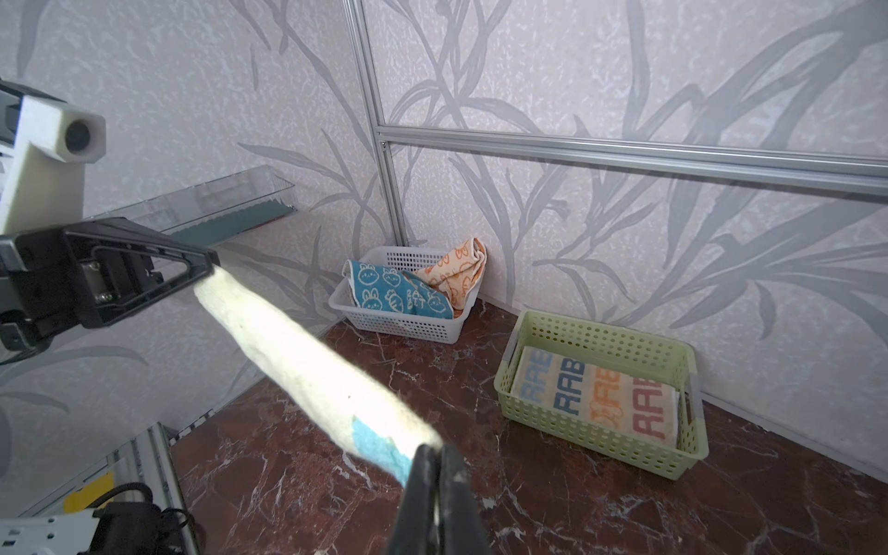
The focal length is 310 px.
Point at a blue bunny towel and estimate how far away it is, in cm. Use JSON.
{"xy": [390, 290], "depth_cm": 75.6}
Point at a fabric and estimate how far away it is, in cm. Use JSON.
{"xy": [353, 407], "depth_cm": 12.4}
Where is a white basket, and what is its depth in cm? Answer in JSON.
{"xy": [408, 259], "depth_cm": 90.8}
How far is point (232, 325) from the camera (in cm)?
19.6
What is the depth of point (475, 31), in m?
0.569
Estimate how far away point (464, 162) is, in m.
0.725
